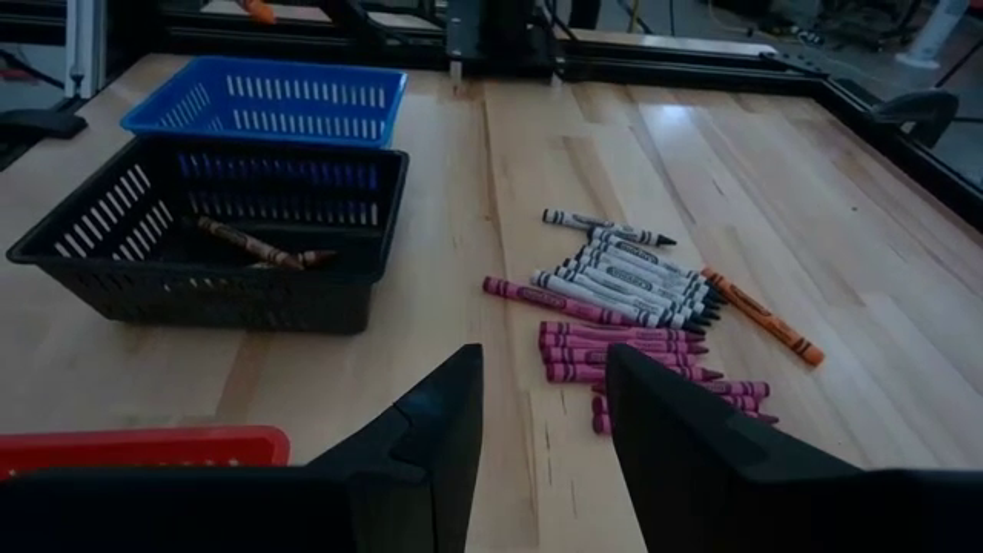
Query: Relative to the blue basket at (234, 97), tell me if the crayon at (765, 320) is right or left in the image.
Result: right
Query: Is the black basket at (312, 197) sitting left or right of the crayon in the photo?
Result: left
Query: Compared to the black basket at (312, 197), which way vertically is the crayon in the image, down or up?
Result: down
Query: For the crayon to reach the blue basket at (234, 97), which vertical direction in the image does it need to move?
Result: up
